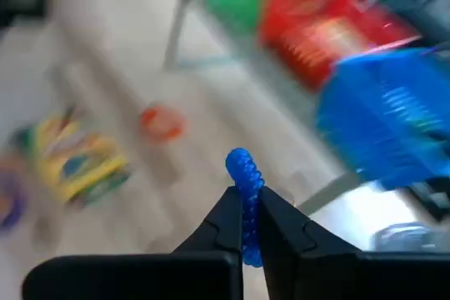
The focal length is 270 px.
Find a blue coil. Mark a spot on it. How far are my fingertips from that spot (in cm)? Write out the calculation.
Where the fingertips would meet: at (254, 193), depth ≈ 10.9 cm
Blue coil: at (241, 167), depth ≈ 10.7 cm
Forward = object depth - fingertip depth = 10.7 - 10.9 = -0.2 cm
Right of the fingertips ≈ -0.5 cm
Down from the fingertips ≈ -1.1 cm
Total distance = √(forward² + right² + down²) = √((-0.2)² + (-0.5)² + (-1.1)²) = 1.2 cm
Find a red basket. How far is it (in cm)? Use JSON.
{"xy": [317, 32], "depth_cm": 27.0}
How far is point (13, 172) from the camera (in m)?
0.269
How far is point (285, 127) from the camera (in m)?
0.446
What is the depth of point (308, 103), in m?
0.267
